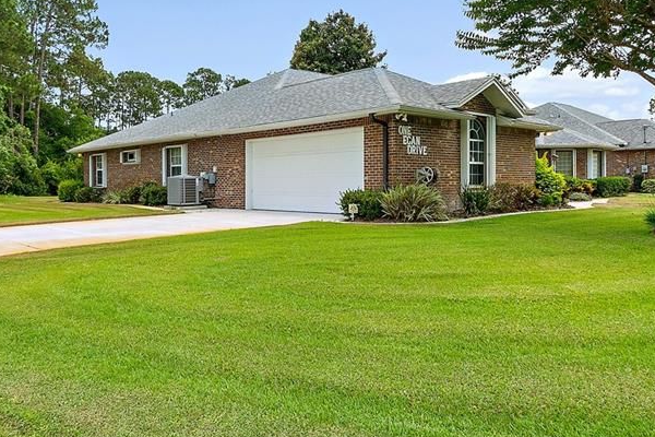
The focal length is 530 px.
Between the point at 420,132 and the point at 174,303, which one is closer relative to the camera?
the point at 174,303

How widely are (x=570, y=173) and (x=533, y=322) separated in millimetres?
24168

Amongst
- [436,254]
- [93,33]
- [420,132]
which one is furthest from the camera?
[93,33]

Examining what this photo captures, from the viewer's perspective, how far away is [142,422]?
276 cm

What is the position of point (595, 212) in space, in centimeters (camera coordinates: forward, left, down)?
(1488, -741, -19)

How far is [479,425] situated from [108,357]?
244 cm

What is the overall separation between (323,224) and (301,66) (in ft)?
86.2

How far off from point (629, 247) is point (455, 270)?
3.61 metres

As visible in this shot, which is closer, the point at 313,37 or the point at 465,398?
the point at 465,398

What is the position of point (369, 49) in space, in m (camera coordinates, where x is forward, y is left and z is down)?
(34.97, -2.79, -11.37)

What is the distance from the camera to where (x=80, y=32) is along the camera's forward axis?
37066mm

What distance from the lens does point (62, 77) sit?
3788 cm

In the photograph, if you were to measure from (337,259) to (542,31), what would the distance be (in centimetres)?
755

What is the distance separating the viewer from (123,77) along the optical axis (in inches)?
2096

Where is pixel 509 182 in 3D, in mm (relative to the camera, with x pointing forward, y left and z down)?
(16445, -5595, -1122)

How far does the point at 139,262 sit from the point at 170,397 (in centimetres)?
404

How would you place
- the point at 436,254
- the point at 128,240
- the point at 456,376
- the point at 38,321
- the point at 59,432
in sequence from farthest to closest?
the point at 128,240
the point at 436,254
the point at 38,321
the point at 456,376
the point at 59,432

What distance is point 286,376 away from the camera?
3.33 meters

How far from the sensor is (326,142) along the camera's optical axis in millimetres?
14396

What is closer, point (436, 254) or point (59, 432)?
point (59, 432)

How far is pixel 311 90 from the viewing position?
1706 centimetres

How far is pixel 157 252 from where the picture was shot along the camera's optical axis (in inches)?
297

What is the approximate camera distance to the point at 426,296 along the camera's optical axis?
515 cm
